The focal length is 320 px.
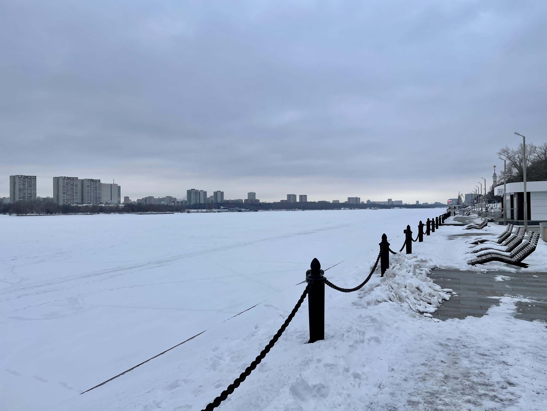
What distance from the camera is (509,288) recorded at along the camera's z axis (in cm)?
668

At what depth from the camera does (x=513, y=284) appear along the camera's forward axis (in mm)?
7008

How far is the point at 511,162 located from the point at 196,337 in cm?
8969

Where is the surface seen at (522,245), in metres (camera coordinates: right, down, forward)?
(7.34, 1.19, 9.49)

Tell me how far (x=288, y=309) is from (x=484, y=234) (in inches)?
647

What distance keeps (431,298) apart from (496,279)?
9.57 feet

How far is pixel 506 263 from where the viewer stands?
30.3 ft

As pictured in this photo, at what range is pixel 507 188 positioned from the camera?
28.2 m

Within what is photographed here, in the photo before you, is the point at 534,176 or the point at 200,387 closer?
the point at 200,387

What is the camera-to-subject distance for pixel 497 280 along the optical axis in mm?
7387

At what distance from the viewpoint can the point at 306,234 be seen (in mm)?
23609

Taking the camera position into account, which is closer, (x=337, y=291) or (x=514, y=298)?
(x=514, y=298)

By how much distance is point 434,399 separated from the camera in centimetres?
296

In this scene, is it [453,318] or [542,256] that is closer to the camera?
[453,318]

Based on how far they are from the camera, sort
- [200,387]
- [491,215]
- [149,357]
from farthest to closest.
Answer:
[491,215]
[149,357]
[200,387]

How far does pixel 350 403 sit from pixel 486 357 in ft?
6.27

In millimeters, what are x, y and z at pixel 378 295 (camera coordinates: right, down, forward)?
(1856, 1584, 5711)

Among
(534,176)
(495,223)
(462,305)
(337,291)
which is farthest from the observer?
(534,176)

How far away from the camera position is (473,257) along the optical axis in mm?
9930

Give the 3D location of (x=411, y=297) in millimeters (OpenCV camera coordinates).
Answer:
(2441, 1620, 5691)

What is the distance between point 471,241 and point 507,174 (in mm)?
82794

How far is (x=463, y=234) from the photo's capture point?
18750mm

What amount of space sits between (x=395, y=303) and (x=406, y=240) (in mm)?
6610
